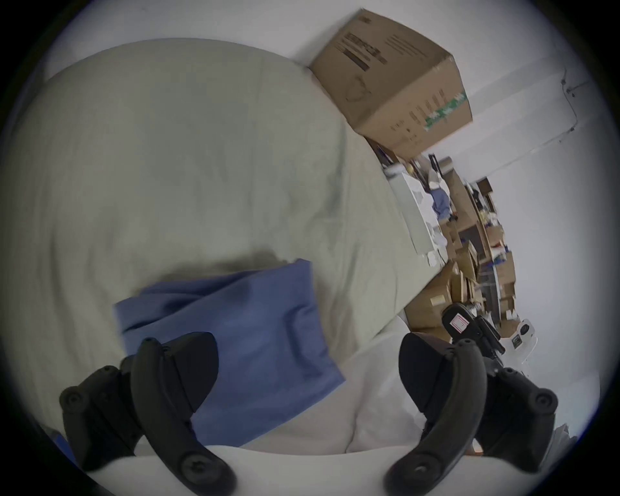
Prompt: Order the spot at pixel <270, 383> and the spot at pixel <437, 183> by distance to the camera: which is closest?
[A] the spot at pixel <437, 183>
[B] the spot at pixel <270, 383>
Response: [B] the spot at pixel <270, 383>

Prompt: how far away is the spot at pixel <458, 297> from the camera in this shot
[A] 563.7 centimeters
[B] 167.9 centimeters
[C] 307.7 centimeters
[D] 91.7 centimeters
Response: [D] 91.7 centimeters

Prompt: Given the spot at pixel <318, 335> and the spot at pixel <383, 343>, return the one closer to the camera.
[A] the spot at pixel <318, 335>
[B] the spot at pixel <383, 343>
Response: [A] the spot at pixel <318, 335>

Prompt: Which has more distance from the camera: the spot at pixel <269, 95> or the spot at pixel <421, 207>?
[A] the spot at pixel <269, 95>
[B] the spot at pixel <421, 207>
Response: [B] the spot at pixel <421, 207>

